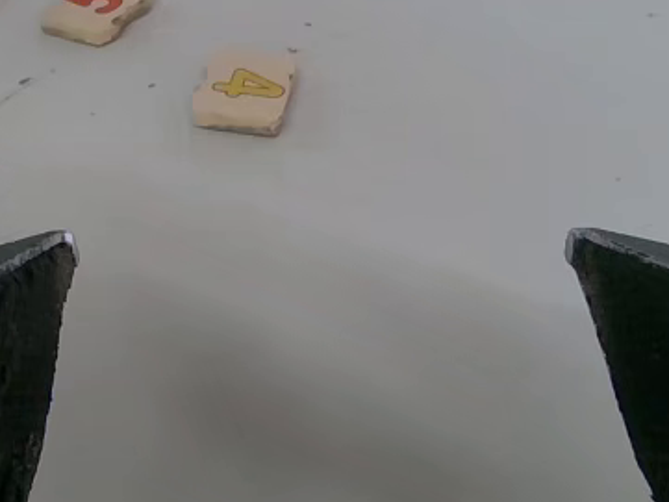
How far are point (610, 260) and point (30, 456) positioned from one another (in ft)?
0.244

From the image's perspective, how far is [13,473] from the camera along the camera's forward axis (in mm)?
75

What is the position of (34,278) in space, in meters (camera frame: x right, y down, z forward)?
(-0.036, 0.003, 0.083)

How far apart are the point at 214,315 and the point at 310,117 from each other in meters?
0.079

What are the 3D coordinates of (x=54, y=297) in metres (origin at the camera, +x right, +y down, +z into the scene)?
(-0.036, 0.006, 0.091)

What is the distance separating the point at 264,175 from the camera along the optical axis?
0.188 metres

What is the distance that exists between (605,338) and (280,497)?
58mm

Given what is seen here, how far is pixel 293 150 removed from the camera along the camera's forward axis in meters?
0.196

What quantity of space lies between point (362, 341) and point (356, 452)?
0.025 metres

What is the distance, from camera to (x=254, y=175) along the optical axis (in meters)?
0.188

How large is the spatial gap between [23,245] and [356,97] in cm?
14.4

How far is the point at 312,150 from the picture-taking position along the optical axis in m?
0.197

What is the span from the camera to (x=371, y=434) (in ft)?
0.436

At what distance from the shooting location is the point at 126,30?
234 mm

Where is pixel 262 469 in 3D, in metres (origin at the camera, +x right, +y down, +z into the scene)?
(-0.013, 0.037, 0.126)

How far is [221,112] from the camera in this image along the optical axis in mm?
199

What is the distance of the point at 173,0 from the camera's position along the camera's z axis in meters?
0.250
